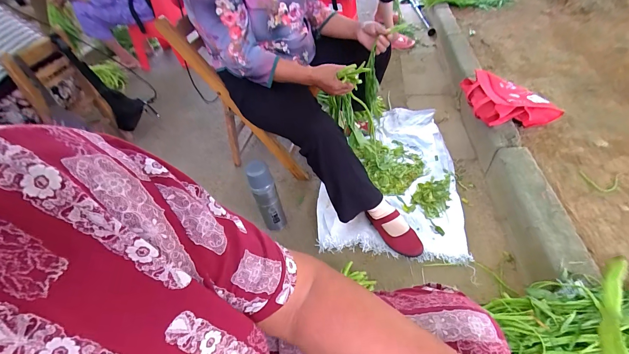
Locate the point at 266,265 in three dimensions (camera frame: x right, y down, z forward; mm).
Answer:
(-45, 84, 273)

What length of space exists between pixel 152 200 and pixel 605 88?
1.83 meters

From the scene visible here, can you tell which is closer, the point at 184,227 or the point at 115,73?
the point at 184,227

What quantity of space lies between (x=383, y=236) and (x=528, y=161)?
524 millimetres

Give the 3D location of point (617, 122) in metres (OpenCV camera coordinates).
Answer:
(1.158, -0.209, 1.107)

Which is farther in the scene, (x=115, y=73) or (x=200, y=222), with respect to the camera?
(x=115, y=73)

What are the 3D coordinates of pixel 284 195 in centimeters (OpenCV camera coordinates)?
(-12.2, 7.5, 117.0)

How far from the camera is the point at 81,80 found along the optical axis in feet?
4.04

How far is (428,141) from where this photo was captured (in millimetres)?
1249

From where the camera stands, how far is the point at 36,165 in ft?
0.51

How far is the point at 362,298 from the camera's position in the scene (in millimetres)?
311

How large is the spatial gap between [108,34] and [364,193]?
7.121 ft

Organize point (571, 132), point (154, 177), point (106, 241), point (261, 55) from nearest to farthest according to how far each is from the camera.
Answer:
point (106, 241)
point (154, 177)
point (261, 55)
point (571, 132)

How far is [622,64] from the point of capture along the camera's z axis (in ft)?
4.55

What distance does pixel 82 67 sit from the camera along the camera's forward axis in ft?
4.00

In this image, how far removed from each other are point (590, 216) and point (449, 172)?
1.372 feet

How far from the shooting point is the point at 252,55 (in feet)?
2.50

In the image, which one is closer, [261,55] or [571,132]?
[261,55]

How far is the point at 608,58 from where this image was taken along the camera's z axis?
4.746ft

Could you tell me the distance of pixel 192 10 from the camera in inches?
30.62

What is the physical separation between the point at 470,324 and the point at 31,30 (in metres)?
1.63

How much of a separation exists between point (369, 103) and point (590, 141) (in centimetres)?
81.2

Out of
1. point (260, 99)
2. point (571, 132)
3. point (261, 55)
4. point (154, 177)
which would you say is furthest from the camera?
point (571, 132)
